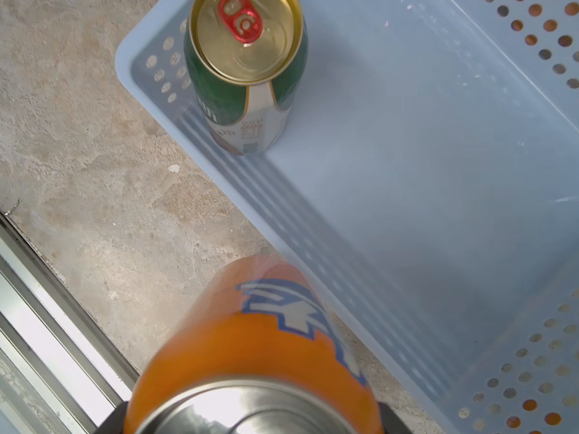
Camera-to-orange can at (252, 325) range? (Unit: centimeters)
Approx. 7.9 centimeters.

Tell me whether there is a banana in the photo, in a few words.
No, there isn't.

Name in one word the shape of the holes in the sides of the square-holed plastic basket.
Round

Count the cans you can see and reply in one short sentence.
There are two cans.

